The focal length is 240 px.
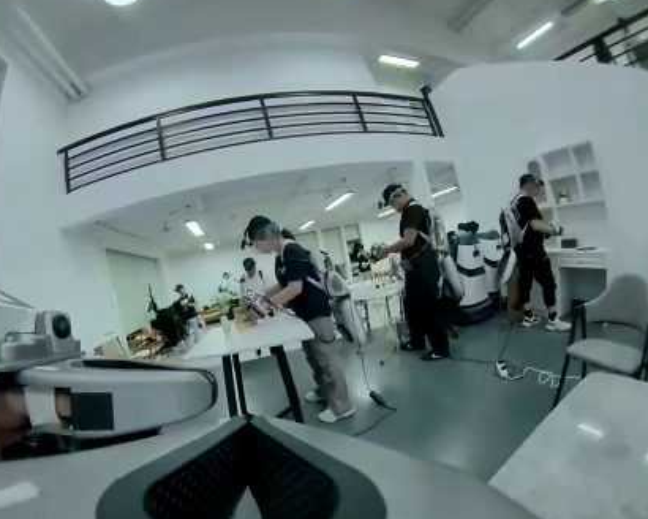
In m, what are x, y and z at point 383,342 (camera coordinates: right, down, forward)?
(0.743, 0.967, 2.835)

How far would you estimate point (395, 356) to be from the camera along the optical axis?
2.372 meters

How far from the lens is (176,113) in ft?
9.319

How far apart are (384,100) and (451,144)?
52.72 inches

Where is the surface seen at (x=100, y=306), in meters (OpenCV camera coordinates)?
(-3.487, 0.626, 2.657)

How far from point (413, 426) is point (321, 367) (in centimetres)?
70.4

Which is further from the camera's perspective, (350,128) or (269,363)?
(350,128)

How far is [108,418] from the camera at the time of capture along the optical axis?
0.061 metres

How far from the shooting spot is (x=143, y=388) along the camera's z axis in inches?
3.01

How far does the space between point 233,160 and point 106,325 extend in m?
3.271

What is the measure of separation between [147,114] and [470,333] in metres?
5.119

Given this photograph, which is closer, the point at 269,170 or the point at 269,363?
the point at 269,363

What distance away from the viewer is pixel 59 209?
212.0cm

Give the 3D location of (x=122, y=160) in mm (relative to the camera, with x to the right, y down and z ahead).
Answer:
(-2726, -1578, 2584)

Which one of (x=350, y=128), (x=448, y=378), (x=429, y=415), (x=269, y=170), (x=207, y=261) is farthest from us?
(x=207, y=261)

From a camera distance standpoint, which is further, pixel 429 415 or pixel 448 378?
pixel 448 378

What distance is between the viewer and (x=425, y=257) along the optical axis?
88.91 inches

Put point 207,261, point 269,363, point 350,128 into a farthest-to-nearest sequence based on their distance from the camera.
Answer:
point 207,261 > point 350,128 > point 269,363

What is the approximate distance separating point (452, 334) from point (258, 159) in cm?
320.4

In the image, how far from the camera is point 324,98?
12.032 ft

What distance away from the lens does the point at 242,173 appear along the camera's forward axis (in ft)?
9.907

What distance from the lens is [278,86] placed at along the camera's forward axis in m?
3.471

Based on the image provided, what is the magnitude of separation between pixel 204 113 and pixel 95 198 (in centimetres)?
200.1
